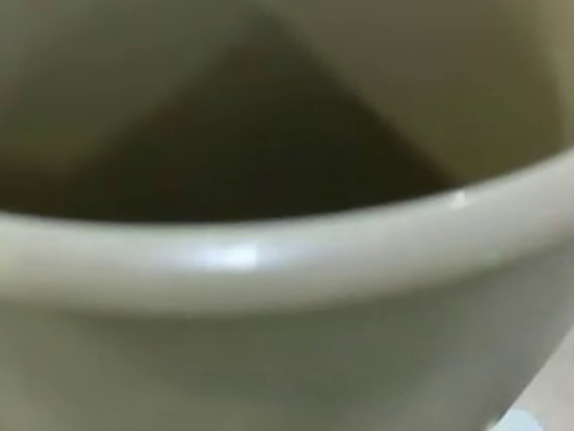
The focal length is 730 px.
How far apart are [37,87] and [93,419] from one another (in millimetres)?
68

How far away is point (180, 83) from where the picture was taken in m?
0.119

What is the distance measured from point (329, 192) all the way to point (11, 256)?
0.091 meters

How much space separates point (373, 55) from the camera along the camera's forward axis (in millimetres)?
114

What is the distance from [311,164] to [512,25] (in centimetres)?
4.5

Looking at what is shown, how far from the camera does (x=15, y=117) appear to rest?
0.109 meters

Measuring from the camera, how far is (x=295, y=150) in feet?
0.419

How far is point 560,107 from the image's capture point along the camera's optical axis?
94mm

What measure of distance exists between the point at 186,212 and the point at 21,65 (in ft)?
0.140

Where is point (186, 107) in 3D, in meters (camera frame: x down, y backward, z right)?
(-0.018, -0.122, -0.017)

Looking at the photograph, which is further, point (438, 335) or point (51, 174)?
point (51, 174)

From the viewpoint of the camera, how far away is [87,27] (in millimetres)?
108

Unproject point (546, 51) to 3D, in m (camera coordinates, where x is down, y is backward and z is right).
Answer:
(-0.021, -0.093, 0.036)

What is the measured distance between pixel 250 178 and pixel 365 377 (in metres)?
0.080

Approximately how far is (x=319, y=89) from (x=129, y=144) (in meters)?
0.034

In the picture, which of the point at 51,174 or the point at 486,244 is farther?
the point at 51,174

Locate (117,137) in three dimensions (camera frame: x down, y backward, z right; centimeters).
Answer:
(-1.3, -12.2, -2.9)

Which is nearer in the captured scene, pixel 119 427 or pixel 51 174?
pixel 119 427

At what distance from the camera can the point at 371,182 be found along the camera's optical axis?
128 millimetres

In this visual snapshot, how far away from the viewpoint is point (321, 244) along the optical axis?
4.7cm

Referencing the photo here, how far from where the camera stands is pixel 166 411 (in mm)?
55
